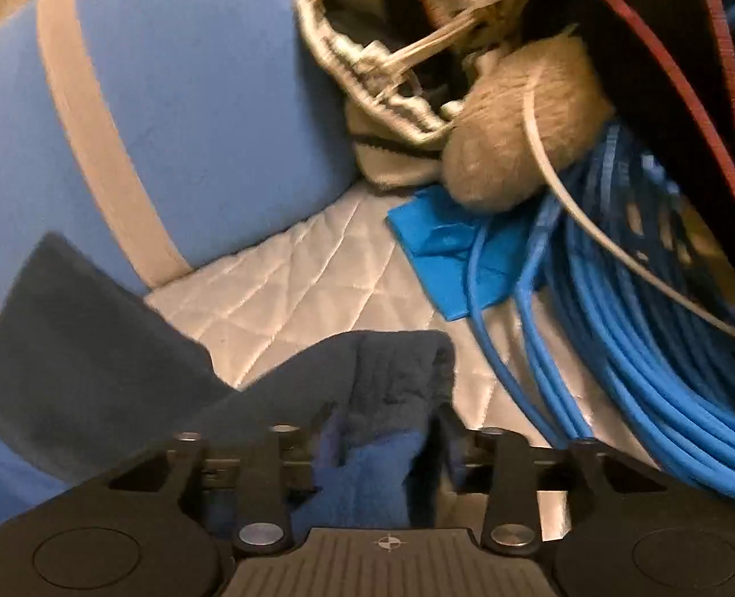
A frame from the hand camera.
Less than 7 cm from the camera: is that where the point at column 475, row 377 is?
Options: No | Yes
No
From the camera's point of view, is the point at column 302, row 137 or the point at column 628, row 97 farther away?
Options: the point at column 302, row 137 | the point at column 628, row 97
the point at column 302, row 137
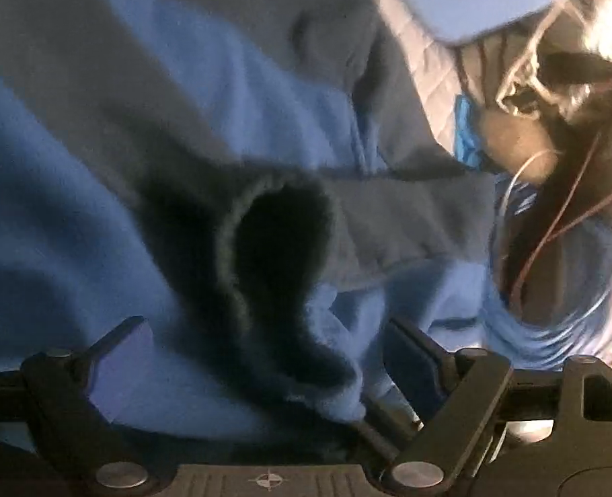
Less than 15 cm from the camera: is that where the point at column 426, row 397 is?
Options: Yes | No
Yes
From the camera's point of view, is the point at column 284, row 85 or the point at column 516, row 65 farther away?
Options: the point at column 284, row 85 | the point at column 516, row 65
the point at column 516, row 65
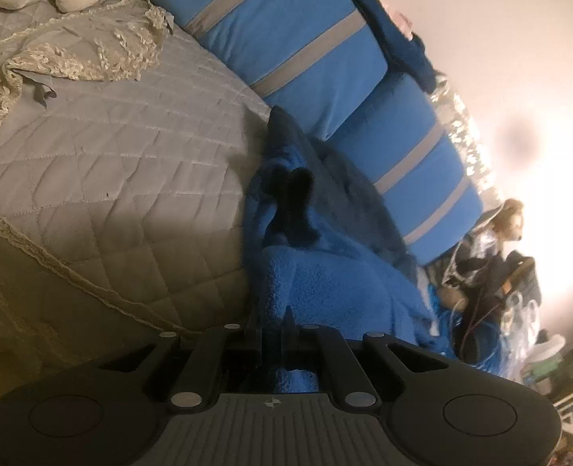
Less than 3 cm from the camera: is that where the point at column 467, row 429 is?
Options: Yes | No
No
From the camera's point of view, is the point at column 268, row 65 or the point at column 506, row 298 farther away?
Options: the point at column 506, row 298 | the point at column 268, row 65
the point at column 506, row 298
